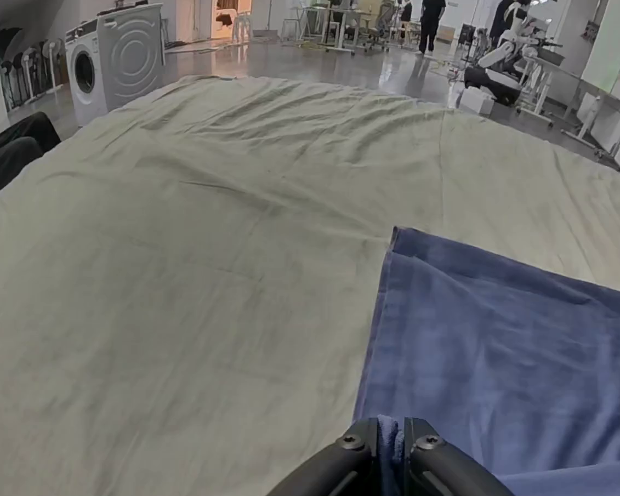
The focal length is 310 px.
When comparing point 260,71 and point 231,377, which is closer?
point 231,377

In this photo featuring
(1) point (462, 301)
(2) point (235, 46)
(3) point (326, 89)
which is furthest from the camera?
(2) point (235, 46)

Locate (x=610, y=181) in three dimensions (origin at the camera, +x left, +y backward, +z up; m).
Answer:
(-0.774, -0.549, 0.215)

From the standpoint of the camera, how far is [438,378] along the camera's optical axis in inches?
7.88

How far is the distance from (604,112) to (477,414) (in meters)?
4.45

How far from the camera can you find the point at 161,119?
2.037ft

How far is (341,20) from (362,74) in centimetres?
215.5

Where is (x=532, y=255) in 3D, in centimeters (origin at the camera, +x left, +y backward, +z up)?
(-26.2, -30.7, -0.3)

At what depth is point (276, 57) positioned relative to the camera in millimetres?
4138

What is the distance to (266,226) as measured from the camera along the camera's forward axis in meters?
0.33

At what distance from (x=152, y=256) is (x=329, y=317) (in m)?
0.19

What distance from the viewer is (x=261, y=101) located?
0.68m

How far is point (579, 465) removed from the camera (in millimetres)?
128

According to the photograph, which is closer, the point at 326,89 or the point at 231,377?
the point at 231,377

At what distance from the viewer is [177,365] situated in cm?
21.6

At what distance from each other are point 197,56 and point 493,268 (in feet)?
19.26

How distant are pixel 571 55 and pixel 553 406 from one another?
5.76 meters

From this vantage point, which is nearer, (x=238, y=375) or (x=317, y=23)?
(x=238, y=375)

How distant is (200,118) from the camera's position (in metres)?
0.60

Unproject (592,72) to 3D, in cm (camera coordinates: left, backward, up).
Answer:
(-324.7, -237.1, 240.3)

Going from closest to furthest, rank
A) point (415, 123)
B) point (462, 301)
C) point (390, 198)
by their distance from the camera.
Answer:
point (462, 301) → point (390, 198) → point (415, 123)

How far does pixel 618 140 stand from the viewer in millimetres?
2070

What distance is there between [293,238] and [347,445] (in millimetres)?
250
